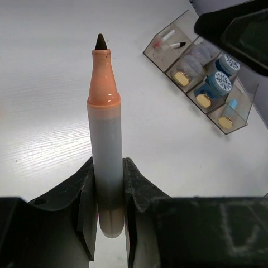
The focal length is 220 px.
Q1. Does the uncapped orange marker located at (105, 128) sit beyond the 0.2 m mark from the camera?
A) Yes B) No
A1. B) No

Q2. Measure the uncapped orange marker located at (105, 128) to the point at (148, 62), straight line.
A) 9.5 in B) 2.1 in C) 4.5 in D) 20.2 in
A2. D) 20.2 in

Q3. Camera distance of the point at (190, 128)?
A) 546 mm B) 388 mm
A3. A) 546 mm

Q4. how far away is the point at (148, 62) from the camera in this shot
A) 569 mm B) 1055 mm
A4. A) 569 mm

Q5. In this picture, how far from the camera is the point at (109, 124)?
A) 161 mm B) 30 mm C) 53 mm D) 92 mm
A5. D) 92 mm

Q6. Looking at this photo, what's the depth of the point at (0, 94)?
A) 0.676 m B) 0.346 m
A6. B) 0.346 m

